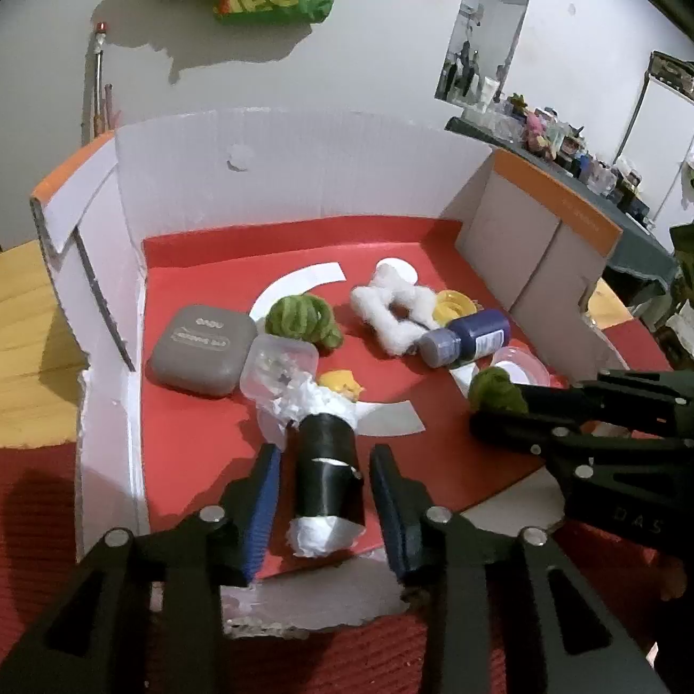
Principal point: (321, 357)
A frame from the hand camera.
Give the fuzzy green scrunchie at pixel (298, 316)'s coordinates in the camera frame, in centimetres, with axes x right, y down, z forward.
(-1.3, -2.6, 16.1)
